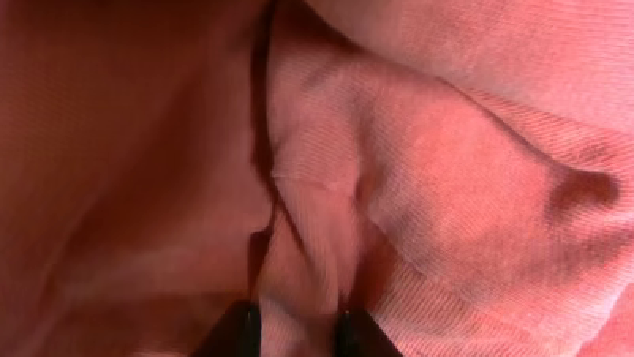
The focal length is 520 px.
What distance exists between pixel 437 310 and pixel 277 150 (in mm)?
40

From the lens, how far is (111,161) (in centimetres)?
8.5

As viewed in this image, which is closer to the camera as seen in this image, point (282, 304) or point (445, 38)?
point (445, 38)

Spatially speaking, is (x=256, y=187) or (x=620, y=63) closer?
(x=620, y=63)

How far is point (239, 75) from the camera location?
0.293 feet

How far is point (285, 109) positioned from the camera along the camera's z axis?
8.8cm

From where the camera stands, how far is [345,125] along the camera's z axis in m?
0.088

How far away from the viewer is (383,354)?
0.077 meters

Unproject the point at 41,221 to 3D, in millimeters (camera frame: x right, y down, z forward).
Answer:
(-45, 7, 83)

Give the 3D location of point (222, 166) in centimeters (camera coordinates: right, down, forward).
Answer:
(-1.7, -0.2, 9.0)

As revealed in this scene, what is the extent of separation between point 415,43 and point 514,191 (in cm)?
3.8

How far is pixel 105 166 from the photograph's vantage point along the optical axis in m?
0.085

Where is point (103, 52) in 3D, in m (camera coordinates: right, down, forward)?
(-0.035, -0.021, 0.083)

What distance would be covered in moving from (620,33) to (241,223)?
2.54 inches

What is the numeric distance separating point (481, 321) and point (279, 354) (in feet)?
0.119

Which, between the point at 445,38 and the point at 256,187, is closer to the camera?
the point at 445,38

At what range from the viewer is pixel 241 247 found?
9.3cm

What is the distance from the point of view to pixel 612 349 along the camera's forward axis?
0.382 feet

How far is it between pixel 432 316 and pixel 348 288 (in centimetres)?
1.5

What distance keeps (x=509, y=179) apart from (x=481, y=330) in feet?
0.089

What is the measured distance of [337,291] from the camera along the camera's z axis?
0.093m
